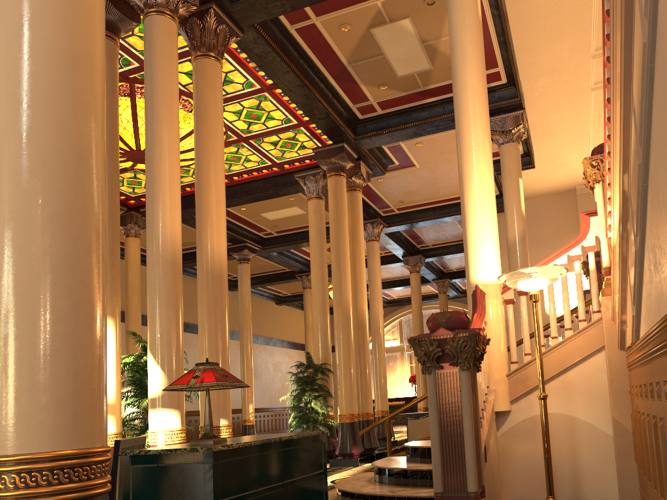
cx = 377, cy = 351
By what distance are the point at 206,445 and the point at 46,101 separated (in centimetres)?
160

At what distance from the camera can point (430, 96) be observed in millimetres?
9649

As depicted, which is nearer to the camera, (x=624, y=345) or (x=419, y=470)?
(x=419, y=470)

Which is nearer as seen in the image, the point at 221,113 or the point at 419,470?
the point at 419,470

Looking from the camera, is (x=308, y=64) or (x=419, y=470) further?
(x=308, y=64)

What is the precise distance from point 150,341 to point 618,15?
4794 millimetres

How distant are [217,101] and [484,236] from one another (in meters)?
3.80

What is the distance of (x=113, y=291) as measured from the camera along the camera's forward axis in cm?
612

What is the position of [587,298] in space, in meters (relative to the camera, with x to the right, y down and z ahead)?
(3.44, -0.86, 9.31)

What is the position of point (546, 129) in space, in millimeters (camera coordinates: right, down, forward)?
(3319, -4444, 11350)

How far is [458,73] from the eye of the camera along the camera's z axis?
5.73 m

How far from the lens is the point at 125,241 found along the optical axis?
43.3ft

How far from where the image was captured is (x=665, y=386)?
2.86 metres

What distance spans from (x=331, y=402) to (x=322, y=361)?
83 cm

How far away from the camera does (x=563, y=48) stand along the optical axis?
344 inches

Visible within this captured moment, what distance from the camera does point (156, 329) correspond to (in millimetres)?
5711

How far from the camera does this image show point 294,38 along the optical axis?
25.9 feet

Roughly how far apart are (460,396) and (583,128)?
32.1 feet

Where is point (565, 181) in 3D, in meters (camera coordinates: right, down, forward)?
(4.65, -4.24, 14.22)

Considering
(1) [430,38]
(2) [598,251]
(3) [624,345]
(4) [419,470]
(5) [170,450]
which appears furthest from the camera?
(2) [598,251]

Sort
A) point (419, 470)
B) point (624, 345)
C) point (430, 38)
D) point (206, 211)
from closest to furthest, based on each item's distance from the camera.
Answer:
point (419, 470) < point (624, 345) < point (206, 211) < point (430, 38)

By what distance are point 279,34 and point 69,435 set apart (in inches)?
298

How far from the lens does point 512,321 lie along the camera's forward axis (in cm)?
548
